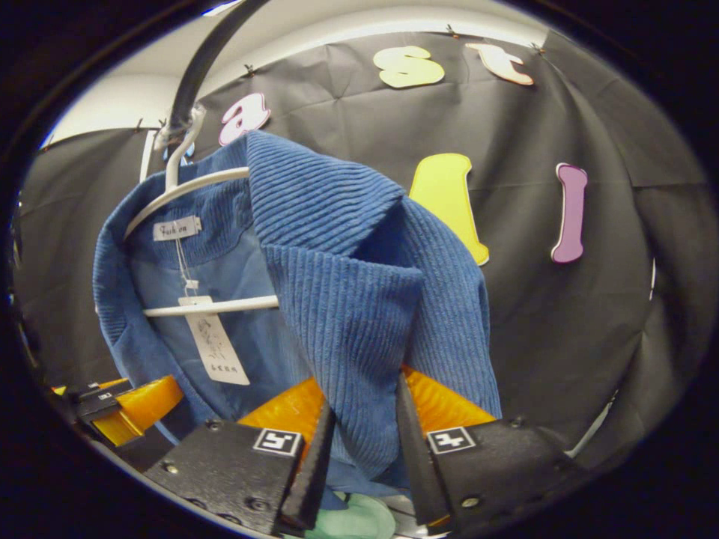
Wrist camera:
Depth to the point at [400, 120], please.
48.6cm
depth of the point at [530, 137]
41.2cm
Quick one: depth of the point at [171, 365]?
15.8cm
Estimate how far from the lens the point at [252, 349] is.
15.7cm
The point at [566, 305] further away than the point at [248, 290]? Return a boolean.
True
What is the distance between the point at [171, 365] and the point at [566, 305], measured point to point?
80.6cm
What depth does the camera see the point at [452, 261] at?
11.4cm
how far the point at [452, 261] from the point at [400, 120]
56.4cm
